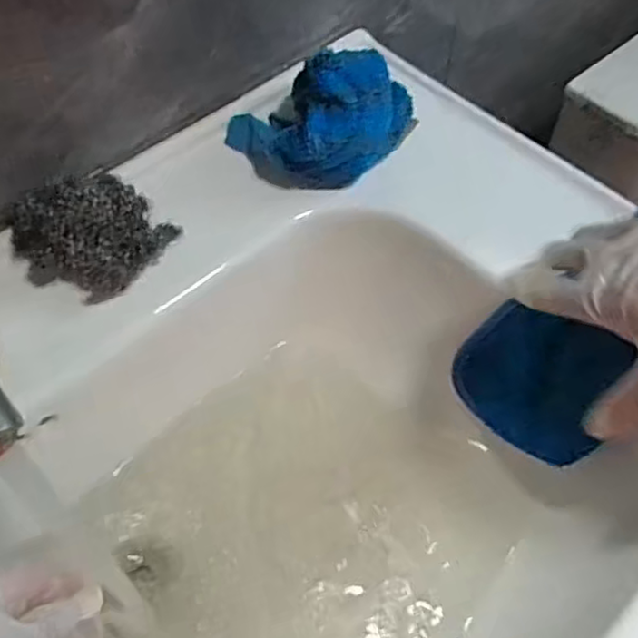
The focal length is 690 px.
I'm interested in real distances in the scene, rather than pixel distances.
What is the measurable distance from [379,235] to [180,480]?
23.0 centimetres

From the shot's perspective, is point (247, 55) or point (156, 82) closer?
point (156, 82)

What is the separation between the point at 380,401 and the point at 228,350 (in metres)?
0.122

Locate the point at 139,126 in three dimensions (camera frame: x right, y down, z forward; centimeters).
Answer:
(-13.0, -13.9, 48.4)

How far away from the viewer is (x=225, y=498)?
50.3cm

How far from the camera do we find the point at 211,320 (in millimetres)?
516

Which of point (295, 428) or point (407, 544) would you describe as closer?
point (407, 544)

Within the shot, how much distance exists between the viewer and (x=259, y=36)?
1.702ft

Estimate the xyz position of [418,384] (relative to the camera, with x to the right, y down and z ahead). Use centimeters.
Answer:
(7.4, 4.8, 51.9)

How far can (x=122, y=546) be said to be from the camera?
1.529ft

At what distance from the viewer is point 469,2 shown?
0.690 meters

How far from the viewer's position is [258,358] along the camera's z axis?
0.526 m

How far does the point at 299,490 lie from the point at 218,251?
0.186 m

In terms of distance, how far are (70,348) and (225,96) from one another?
22.6 cm

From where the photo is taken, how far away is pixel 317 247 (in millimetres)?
519

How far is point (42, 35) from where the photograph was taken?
15.16 inches

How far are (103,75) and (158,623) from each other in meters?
0.351

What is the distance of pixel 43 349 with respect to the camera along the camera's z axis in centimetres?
45.3

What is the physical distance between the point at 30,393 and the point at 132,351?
0.075 metres

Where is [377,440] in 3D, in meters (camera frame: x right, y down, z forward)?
(0.043, 0.090, 0.517)
